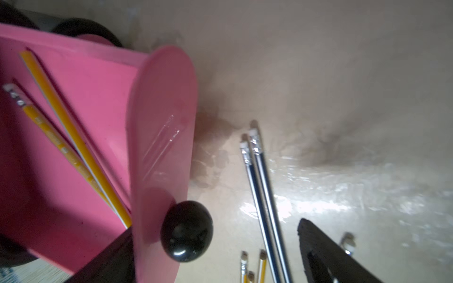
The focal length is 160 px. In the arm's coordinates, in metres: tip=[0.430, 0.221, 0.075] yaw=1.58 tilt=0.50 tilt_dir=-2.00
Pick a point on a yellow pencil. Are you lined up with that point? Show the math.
Yellow pencil: at (123, 214)
Going straight down, the gripper lands at: (251, 185)
Gap right in the image ≈ -0.106 m
Gap up in the image ≈ -0.029 m
Image right, in the arm's axes = (cos(yaw), sin(yaw)) = (cos(1.58), sin(1.58)) = (-0.009, 1.000)
Image up, in the arm's axes = (-sin(yaw), cos(yaw)) = (-1.000, -0.009)
Move = gap right × image right + gap up × image up = -0.106 × (-0.009, 1.000) + (-0.029) × (-1.000, -0.009) = (0.030, -0.106) m
New position = tip + move = (0.430, 0.221) + (0.030, -0.106) = (0.460, 0.115) m
Length of the move = √(0.030² + (-0.106)²) = 0.110 m
Lined up (within 0.02 m)? 0.110 ≥ 0.02, so no
